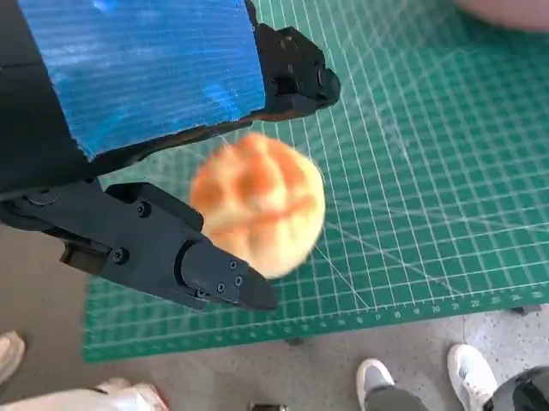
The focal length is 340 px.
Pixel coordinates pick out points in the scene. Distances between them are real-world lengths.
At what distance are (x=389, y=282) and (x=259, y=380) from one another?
2.387 ft

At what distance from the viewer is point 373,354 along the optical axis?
79.4 centimetres

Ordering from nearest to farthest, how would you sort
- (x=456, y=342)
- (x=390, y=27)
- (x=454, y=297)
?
(x=454, y=297) < (x=390, y=27) < (x=456, y=342)

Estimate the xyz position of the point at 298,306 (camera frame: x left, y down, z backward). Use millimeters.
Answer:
(-14, 55, -188)

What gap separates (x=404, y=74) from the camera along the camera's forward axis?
23.8cm

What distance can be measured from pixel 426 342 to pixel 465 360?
84 millimetres

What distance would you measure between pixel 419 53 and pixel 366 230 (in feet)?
0.47

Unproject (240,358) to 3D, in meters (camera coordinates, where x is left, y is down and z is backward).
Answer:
(0.081, 0.371, -0.824)

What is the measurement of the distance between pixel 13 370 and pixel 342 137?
42.83 inches

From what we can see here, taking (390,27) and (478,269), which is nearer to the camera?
(478,269)

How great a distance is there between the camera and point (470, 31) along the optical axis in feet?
0.79

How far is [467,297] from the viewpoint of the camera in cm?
17.3

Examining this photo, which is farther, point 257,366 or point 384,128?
point 257,366

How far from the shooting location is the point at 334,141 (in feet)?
0.74

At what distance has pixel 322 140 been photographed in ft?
0.75

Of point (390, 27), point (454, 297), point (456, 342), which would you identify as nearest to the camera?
point (454, 297)

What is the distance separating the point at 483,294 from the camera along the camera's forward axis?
0.564ft

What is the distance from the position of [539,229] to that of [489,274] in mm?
38

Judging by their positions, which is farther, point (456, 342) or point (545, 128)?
point (456, 342)

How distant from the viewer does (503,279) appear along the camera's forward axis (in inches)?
6.79

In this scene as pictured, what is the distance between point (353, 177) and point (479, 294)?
9.4 cm

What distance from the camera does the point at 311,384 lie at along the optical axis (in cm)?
78.5

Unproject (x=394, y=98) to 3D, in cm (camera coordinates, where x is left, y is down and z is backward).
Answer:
(-8.3, -7.6, -23.1)
